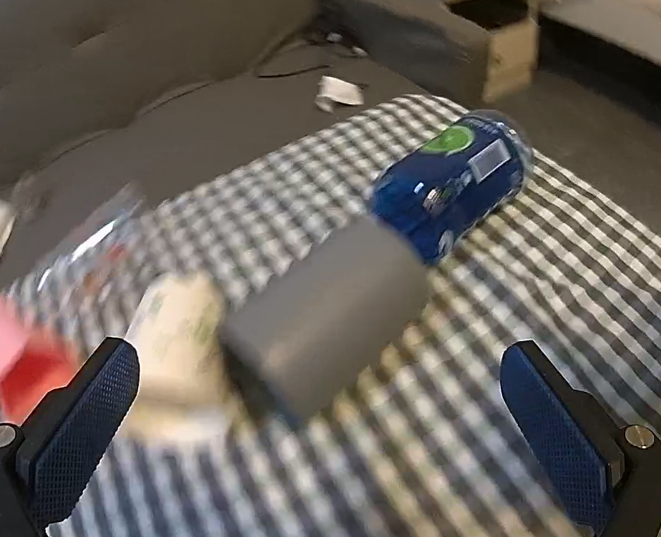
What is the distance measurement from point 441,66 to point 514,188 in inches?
24.32

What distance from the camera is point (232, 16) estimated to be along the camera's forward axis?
92.3 cm

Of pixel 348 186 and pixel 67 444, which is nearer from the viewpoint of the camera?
pixel 67 444

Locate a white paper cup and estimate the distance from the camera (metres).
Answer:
(182, 337), 0.216 metres

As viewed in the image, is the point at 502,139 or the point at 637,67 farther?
the point at 637,67

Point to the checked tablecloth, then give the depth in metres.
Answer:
(407, 480), 0.206 metres

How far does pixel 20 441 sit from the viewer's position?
0.064m

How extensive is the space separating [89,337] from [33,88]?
2.772 ft

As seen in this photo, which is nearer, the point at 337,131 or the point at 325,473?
the point at 325,473

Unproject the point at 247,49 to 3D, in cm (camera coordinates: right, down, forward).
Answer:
(-20.7, -53.9, 98.2)

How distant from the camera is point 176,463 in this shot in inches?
8.84

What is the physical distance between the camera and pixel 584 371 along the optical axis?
22.2 cm

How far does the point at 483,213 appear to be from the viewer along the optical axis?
27.2 centimetres

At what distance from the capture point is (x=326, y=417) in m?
0.235

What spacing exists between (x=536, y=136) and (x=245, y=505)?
1262 millimetres

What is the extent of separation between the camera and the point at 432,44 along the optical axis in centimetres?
77.6

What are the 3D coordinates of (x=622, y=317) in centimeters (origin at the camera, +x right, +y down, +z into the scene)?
(18.8, 3.7, 23.9)

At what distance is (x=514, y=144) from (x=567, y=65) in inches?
62.73

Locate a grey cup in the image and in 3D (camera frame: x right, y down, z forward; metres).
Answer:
(328, 322), at (-0.001, 0.026, 0.206)

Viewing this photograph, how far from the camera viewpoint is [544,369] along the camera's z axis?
3.69 inches
